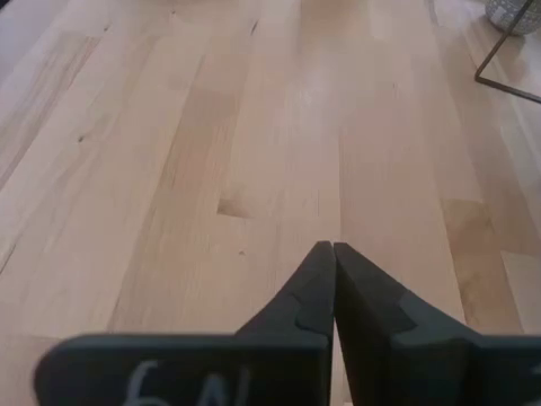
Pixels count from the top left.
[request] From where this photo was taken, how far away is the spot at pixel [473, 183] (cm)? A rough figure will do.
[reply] That's 34 centimeters.
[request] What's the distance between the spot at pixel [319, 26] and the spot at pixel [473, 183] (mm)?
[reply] Approximately 261 millimeters.
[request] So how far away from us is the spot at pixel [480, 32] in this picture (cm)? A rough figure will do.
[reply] Roughly 51 centimeters from the viewpoint.
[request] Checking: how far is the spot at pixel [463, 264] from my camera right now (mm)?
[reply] 281 millimeters from the camera.
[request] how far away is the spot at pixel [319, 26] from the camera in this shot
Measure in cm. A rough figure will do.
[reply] I'd say 44 centimeters.
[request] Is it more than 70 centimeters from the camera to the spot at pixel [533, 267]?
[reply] no
